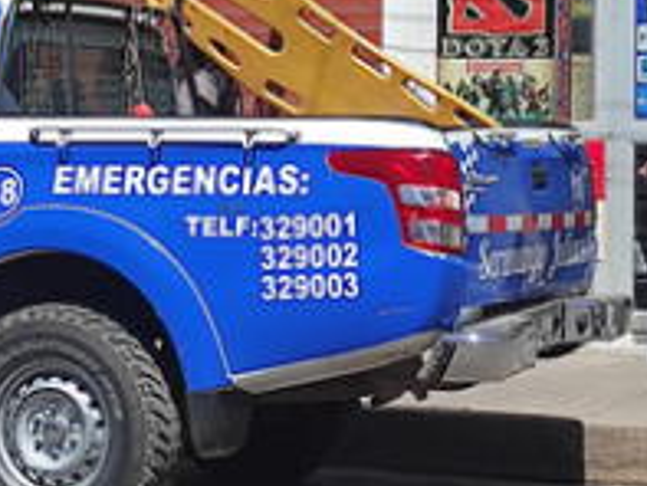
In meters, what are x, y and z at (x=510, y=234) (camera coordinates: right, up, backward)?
(0.62, 0.03, -7.63)

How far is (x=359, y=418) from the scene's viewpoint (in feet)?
32.2

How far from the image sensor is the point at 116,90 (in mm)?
8592

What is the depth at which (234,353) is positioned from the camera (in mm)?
7358

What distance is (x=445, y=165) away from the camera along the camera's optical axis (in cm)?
706

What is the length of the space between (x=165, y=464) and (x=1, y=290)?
2.96ft

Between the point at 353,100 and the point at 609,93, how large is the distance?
330 cm

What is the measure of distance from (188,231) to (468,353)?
0.98 meters

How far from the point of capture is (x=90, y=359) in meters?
7.51

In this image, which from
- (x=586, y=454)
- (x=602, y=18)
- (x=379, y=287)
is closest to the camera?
(x=379, y=287)

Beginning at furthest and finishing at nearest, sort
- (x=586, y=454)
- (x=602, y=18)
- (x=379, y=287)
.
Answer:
(x=602, y=18) > (x=586, y=454) > (x=379, y=287)

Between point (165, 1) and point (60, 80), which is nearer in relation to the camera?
point (60, 80)

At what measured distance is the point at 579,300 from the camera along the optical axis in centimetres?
803

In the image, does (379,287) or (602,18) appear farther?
(602,18)

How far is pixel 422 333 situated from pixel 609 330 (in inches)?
50.4

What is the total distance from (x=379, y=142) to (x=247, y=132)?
0.45m

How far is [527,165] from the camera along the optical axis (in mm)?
7752

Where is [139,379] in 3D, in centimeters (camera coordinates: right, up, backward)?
(-59, -44, -744)

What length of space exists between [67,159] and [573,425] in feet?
9.10

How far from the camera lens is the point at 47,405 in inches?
302

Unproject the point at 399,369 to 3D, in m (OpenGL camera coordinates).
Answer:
(0.24, -0.40, -7.28)

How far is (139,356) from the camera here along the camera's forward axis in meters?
7.49
